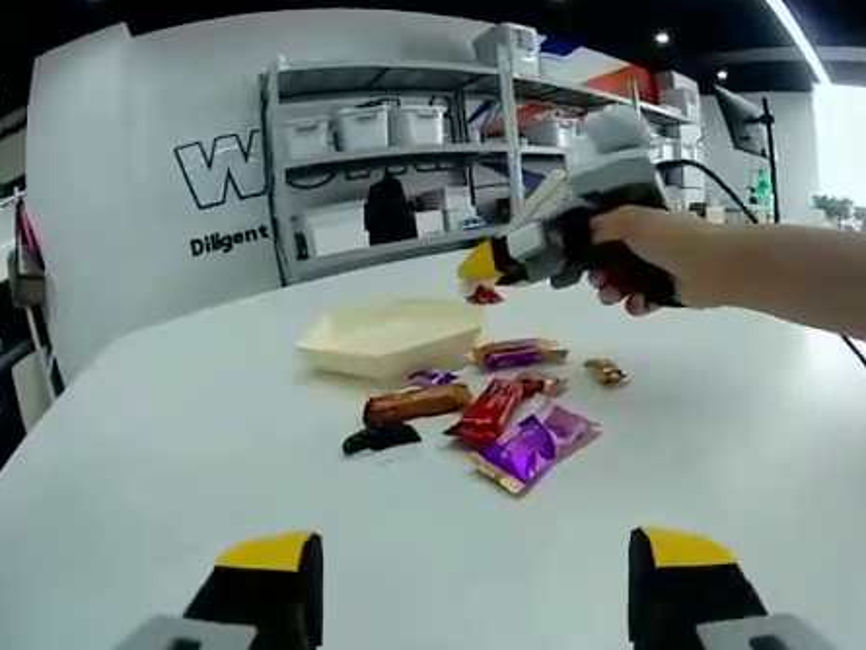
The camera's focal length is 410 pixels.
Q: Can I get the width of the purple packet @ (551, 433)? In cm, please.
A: roughly 3.5 cm
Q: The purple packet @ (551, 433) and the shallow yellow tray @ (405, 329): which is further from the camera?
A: I think the shallow yellow tray.
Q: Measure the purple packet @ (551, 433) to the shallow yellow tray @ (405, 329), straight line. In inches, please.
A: Around 11.6 in, point to point.
